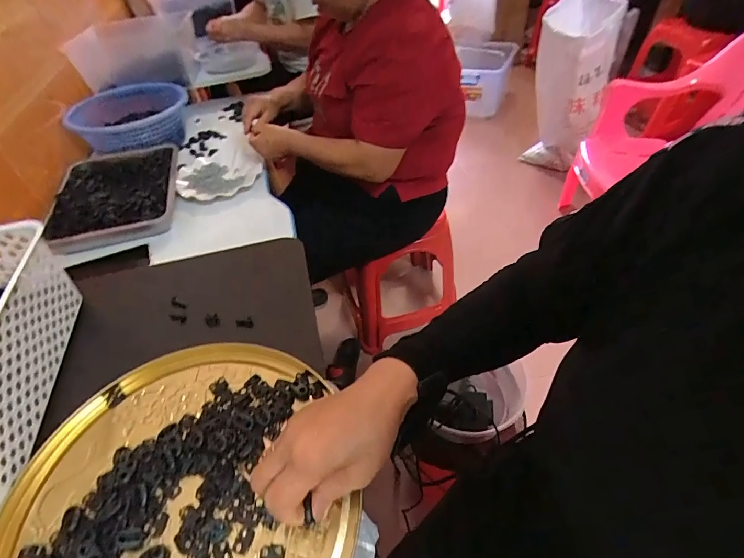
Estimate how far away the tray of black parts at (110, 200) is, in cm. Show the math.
Opposite edges: (44, 225), (176, 196)
Actual span ≈ 28.2 cm
Span in the image = √((176 - 44)² + (225 - 196)²) = 135 px
Focal length ≈ 410 px
Distance = focal length · actual span / span in the image = 410 · 28.2 / 135 = 85.6 cm
